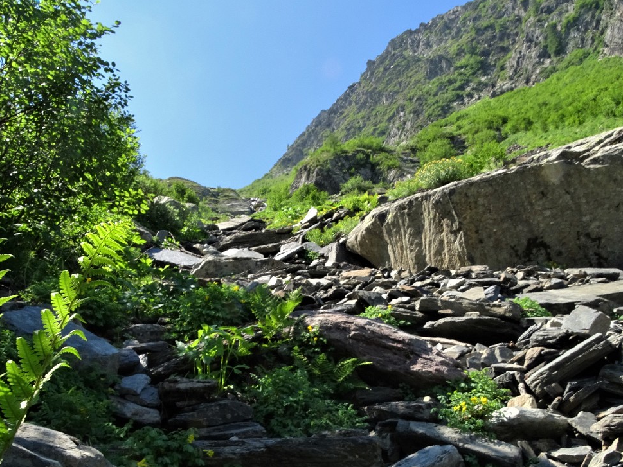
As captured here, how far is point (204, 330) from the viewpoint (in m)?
4.58

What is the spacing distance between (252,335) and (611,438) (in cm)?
298

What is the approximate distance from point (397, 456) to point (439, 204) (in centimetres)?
628

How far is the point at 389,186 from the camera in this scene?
23111 millimetres

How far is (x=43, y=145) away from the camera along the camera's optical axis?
6.28 meters

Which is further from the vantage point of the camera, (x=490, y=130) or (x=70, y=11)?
(x=490, y=130)

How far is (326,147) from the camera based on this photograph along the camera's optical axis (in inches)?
1286

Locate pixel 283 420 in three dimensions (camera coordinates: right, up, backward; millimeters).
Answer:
(-205, -1358, -3743)

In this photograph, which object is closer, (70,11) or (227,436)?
(227,436)

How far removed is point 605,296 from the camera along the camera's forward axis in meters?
6.96

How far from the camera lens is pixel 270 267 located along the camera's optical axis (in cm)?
1096

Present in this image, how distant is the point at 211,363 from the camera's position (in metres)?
4.43

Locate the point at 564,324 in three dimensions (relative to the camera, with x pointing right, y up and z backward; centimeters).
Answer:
(276, -101, -597)

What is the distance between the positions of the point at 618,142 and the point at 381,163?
2099 centimetres

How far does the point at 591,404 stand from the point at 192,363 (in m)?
3.52

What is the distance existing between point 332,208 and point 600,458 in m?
12.6

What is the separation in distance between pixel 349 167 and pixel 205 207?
8.87 m

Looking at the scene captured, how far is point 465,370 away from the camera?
521cm

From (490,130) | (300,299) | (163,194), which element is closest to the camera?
(300,299)

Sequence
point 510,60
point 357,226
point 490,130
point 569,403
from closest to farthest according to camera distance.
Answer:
1. point 569,403
2. point 357,226
3. point 490,130
4. point 510,60

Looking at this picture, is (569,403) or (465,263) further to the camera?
(465,263)

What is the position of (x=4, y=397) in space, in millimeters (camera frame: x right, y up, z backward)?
(-802, -429, -1283)

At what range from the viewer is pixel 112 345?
14.0ft
